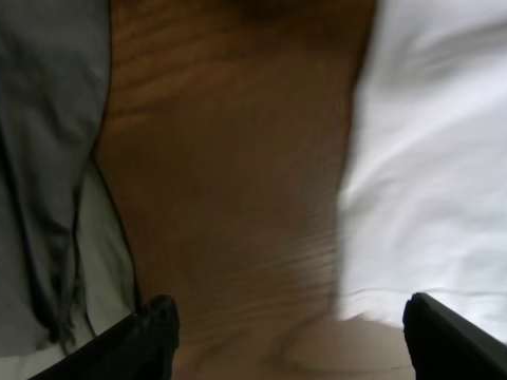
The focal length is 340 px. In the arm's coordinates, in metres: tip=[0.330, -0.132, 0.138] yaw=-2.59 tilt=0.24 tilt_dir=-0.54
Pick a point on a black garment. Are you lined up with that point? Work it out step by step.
Black garment: pixel (30, 43)
Where the gripper would land: (314, 187)
Offset right in the image ~ -0.180 m
Offset up in the image ~ 0.092 m
Image right, in the arm's axes = (cos(yaw), sin(yaw)) = (cos(-2.59), sin(-2.59)) = (-0.852, -0.524)
Image up, in the arm's axes = (-sin(yaw), cos(yaw)) = (0.524, -0.852)
Move = offset right * image right + offset up * image up = -0.180 * (-0.852, -0.524) + 0.092 * (0.524, -0.852) = (0.202, 0.016) m
Target = tip + move = (0.330, -0.132) + (0.202, 0.016) = (0.532, -0.116) m
Length of the move = sqrt(0.202**2 + 0.016**2) = 0.203 m
Lined up (within 0.02 m)? 0.203 >= 0.02, so no
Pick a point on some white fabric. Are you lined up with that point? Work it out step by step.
White fabric: pixel (483, 201)
Where the gripper would land: (314, 187)
Offset right in the image ~ 0.113 m
Offset up in the image ~ -0.006 m
Image right, in the arm's axes = (cos(yaw), sin(yaw)) = (cos(-2.59), sin(-2.59)) = (-0.852, -0.524)
Image up, in the arm's axes = (-sin(yaw), cos(yaw)) = (0.524, -0.852)
Move = offset right * image right + offset up * image up = 0.113 * (-0.852, -0.524) + (-0.006) * (0.524, -0.852) = (-0.099, -0.054) m
Target = tip + move = (0.330, -0.132) + (-0.099, -0.054) = (0.231, -0.186) m
Length of the move = sqrt((-0.099)**2 + (-0.054)**2) = 0.113 m
Lined up (within 0.02 m)? 0.113 >= 0.02, so no
